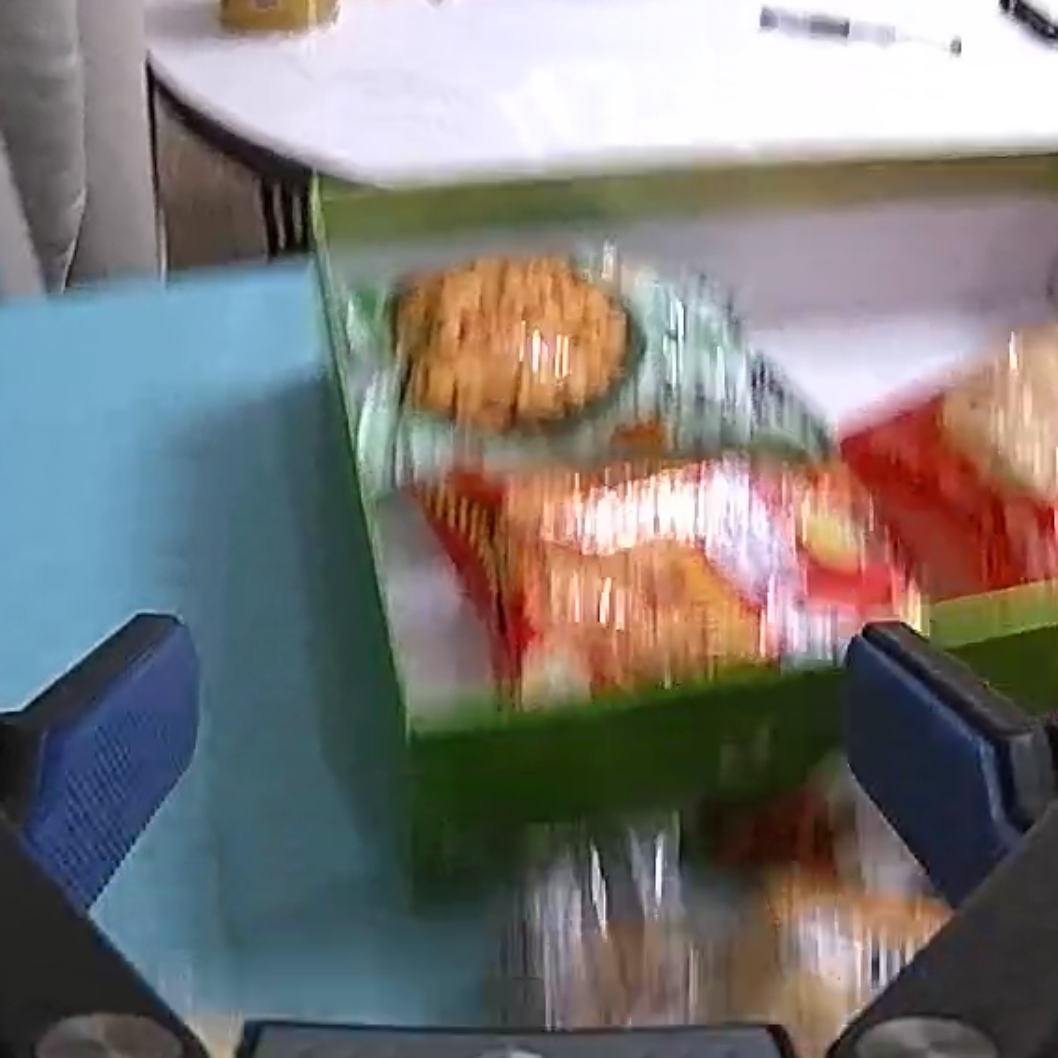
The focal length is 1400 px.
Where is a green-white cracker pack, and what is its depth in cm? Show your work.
Location: (531, 341)
Edge pixels: (344, 381), (755, 348)
Apparent size = √((755 − 344)² + (381 − 348)²) = 412 px
True size ≈ 11.6 cm
Distance from the camera = focal length × true size ÷ apparent size = 1400 × 11.6 ÷ 412 = 39.4 cm
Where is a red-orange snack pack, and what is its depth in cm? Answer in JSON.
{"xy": [664, 563], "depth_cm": 32.5}
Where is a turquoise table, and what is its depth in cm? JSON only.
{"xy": [28, 451], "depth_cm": 41.4}
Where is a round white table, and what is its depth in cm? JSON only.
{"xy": [643, 58], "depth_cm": 89.0}
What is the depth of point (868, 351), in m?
0.467
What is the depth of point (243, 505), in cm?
40.0
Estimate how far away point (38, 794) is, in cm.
10.0
